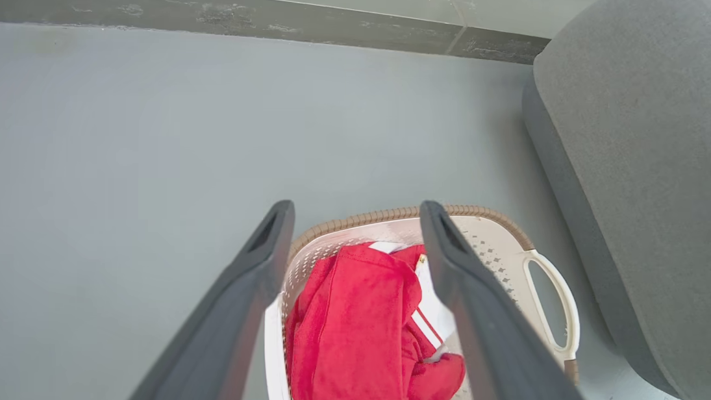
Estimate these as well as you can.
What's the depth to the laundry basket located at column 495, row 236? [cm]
About 36.1 cm from the camera.

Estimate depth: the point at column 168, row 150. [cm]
The depth is 42.1 cm.

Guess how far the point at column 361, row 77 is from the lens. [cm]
Approximately 56.1 cm.

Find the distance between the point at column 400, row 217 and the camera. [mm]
The depth is 327 mm.

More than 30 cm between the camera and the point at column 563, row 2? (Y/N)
Y.

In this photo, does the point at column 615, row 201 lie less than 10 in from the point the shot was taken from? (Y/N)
N.

